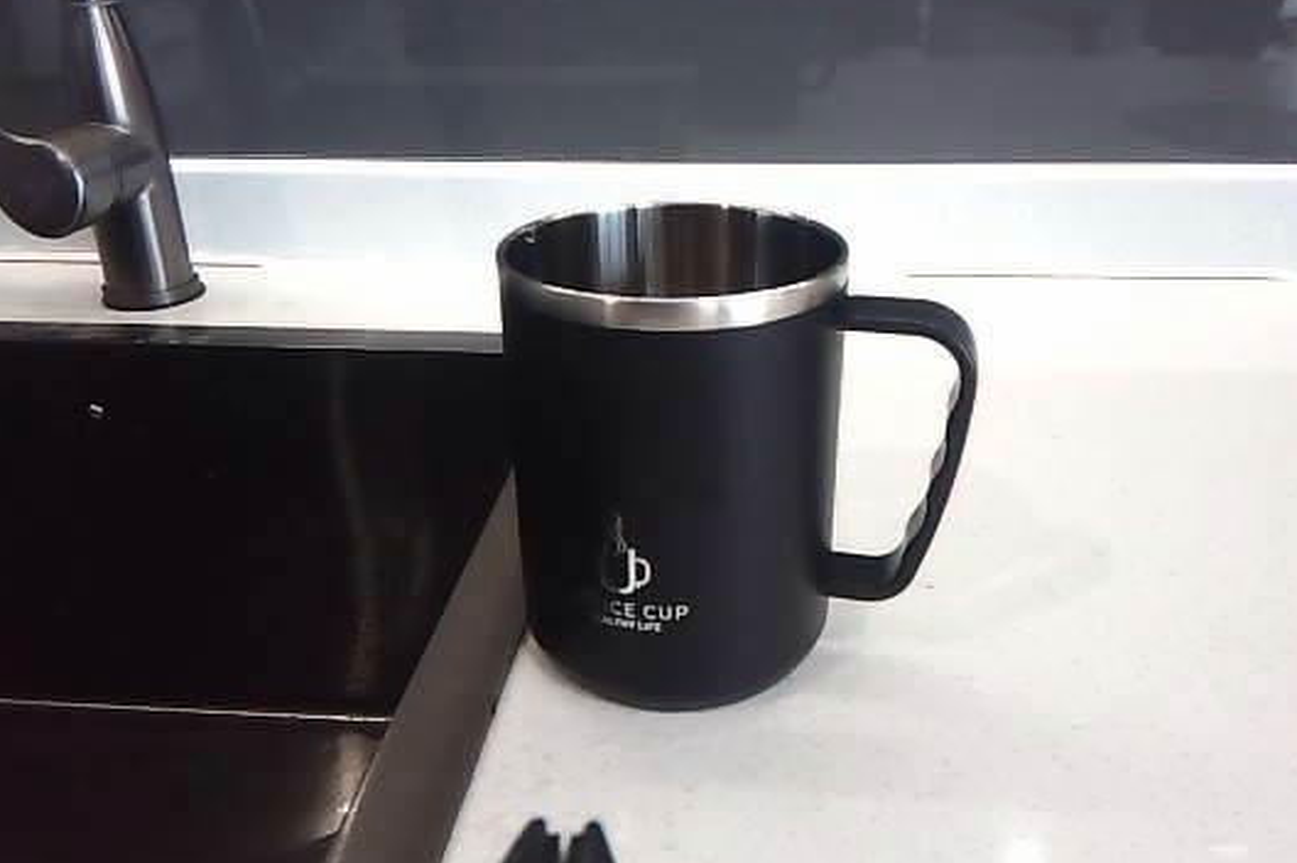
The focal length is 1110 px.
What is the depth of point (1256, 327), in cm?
52.7
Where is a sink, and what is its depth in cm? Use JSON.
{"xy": [148, 562], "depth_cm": 54.0}
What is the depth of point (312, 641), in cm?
55.1
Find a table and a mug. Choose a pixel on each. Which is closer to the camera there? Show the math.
Table: at (1151, 663), depth ≈ 29.6 cm
Mug: at (677, 467), depth ≈ 24.2 cm
Compare the depths: 24.2 < 29.6
Closer: mug
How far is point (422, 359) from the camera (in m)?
0.486
